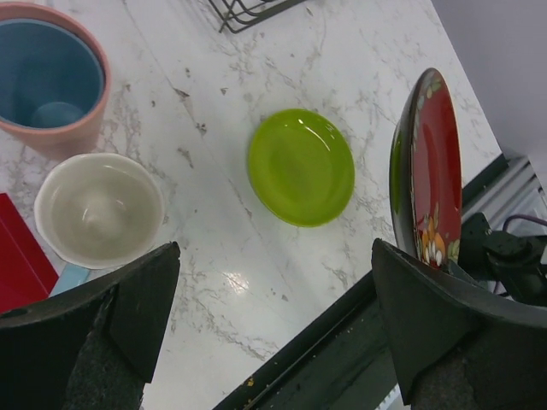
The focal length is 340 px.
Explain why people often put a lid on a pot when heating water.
A lid traps heat and steam, so the water boils faster.
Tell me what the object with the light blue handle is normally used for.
It is normally used for drinking beverages such as coffee or tea.
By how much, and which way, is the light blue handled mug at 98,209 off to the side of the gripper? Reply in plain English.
That's 17.6cm left.
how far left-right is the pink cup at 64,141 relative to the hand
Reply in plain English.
Roughly 15.1cm left.
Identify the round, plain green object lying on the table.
It is a green plate.
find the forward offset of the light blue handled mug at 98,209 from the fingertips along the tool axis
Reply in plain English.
12.7cm more.
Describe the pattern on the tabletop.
White marble with grey veins
